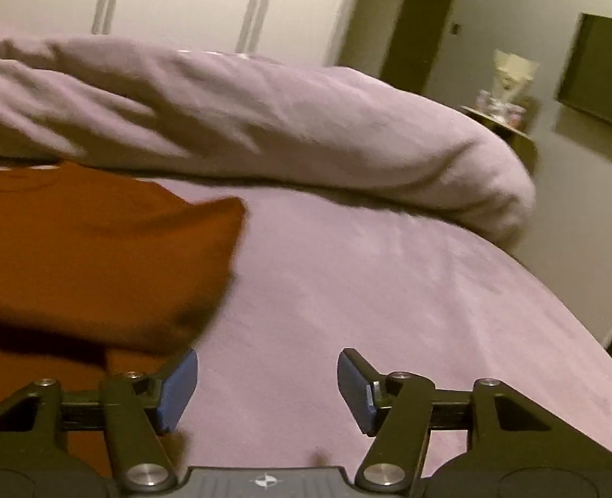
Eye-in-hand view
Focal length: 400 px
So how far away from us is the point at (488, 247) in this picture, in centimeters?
53.4 cm.

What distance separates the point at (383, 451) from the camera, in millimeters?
The camera is 63 mm from the point at (383, 451).

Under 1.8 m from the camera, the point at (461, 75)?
Nope

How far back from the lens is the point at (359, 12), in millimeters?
The depth is 3437 mm.

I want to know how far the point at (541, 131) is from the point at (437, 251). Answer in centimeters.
Just about 198.3 cm.

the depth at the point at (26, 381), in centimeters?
Around 14.8 cm.

